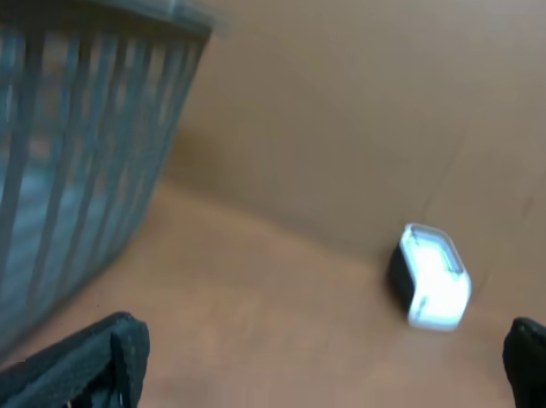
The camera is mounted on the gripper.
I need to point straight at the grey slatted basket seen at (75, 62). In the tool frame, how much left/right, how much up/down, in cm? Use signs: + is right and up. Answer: -12.7, 5.2
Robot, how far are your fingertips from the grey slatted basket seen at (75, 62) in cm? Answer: 19.2
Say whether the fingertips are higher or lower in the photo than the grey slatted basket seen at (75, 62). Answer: lower
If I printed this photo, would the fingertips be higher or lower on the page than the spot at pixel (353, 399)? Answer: higher
